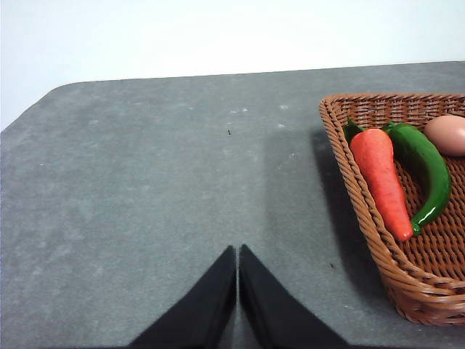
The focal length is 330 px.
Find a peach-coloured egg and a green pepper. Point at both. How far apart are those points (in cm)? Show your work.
Peach-coloured egg: pixel (445, 130), depth ≈ 36.2 cm
Green pepper: pixel (417, 154), depth ≈ 33.5 cm
Offset in the image plane ≈ 5.3 cm
Depth offset = 36.2 − 33.5 = 2.7 cm
Straight-line distance = √(offset in the image plane² + depth offset²) = √(5.3² + 2.7²) = 5.9 cm
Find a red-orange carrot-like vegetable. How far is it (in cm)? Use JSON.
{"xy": [372, 149], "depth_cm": 32.7}
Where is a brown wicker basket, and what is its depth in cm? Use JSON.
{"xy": [429, 261], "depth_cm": 25.4}
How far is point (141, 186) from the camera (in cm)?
37.3
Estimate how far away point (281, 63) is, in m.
0.716
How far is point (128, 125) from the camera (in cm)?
51.4
